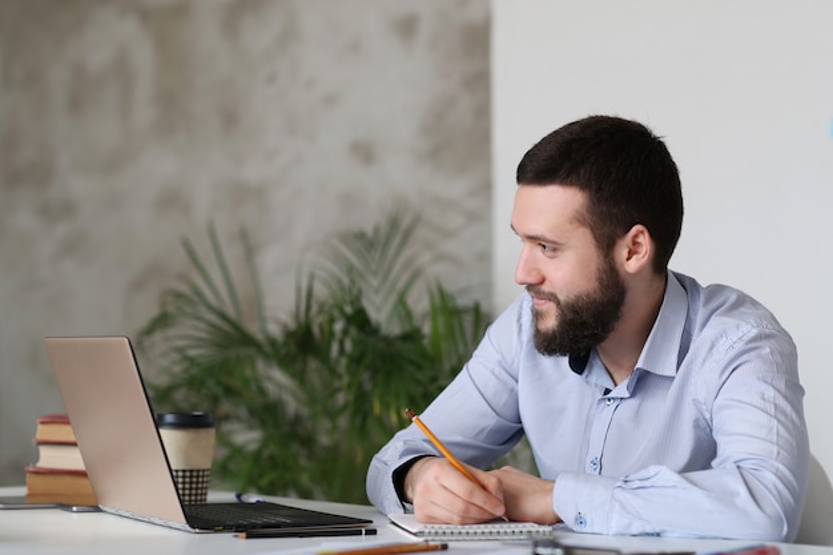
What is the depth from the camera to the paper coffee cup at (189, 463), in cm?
277.9
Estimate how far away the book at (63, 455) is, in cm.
293.2
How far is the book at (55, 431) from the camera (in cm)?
293.5
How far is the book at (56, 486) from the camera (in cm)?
292.2
